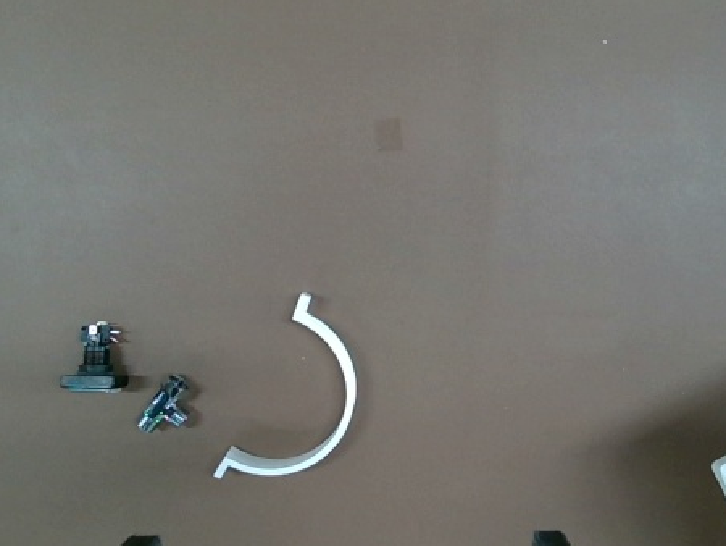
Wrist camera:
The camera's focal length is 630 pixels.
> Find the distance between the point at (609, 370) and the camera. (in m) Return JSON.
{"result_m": 0.586}
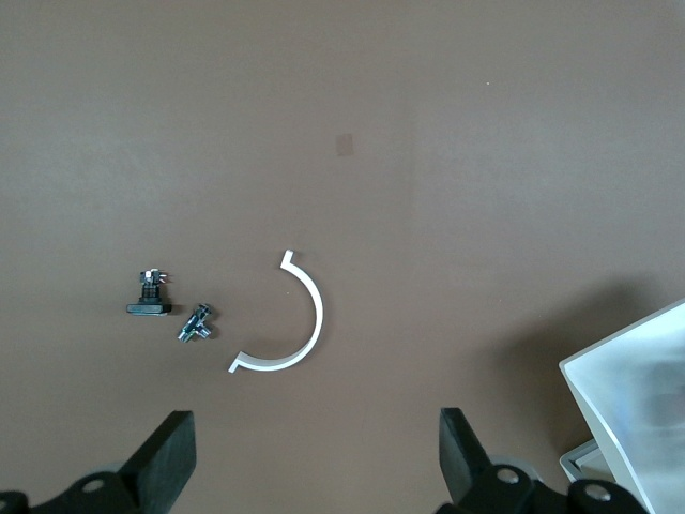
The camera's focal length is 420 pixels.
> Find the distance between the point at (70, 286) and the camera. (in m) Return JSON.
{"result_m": 0.601}
